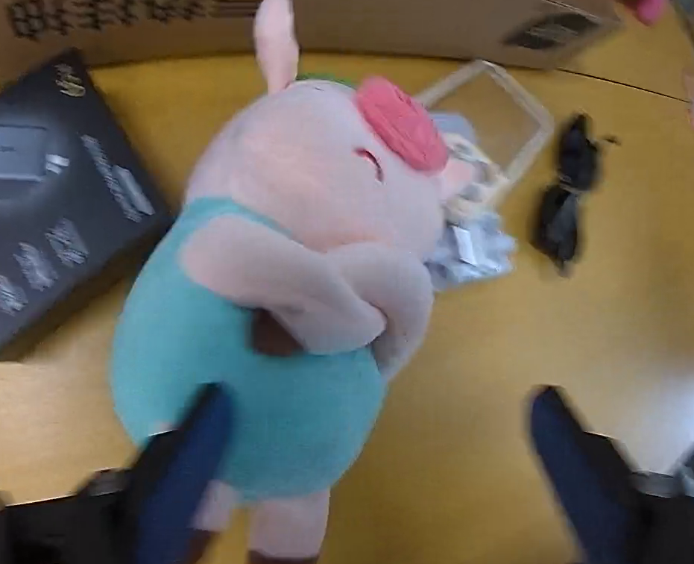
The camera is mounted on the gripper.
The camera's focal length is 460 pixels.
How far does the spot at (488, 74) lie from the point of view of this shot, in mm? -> 316 millimetres or so.
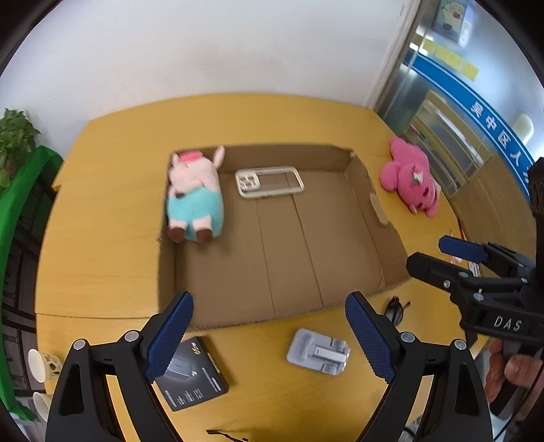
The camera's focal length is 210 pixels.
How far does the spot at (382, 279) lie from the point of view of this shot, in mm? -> 397 millimetres or so.
